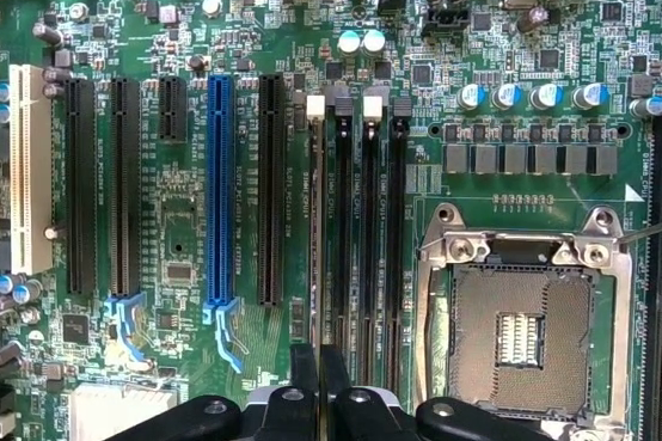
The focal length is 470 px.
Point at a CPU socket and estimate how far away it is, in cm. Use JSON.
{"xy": [519, 331], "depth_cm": 17.9}
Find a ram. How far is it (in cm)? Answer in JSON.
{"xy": [317, 224], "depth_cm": 18.5}
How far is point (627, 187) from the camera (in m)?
0.17
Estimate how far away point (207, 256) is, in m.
0.19
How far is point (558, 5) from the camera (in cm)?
17.3
